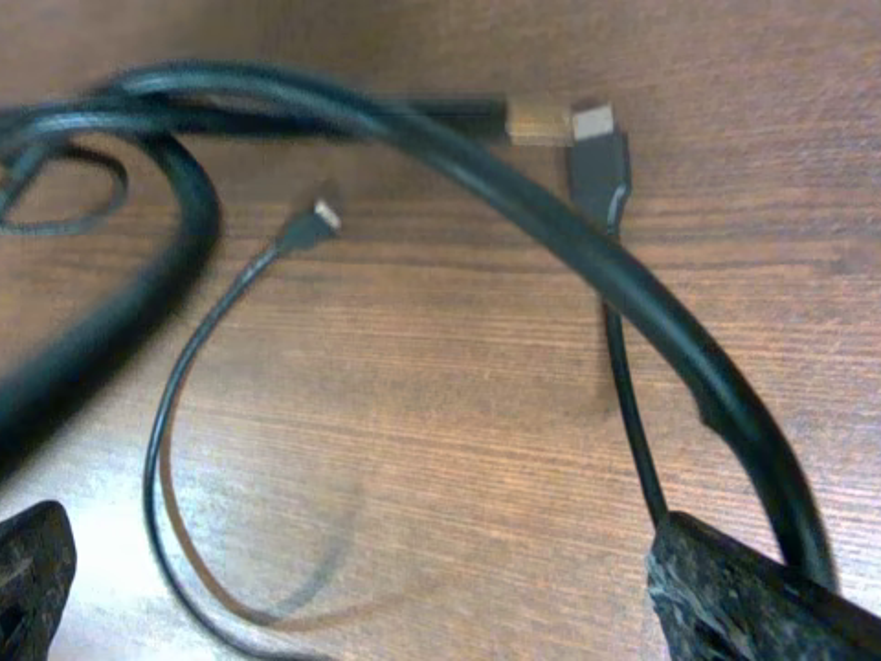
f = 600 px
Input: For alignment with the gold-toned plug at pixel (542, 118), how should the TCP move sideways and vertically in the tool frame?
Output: Right: 6.6cm, up: 4.9cm.
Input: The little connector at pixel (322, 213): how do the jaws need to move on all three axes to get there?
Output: Left: 2.2cm, up: 0.5cm, forward: 20.0cm.
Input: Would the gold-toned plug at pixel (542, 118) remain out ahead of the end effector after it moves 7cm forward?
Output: Yes.
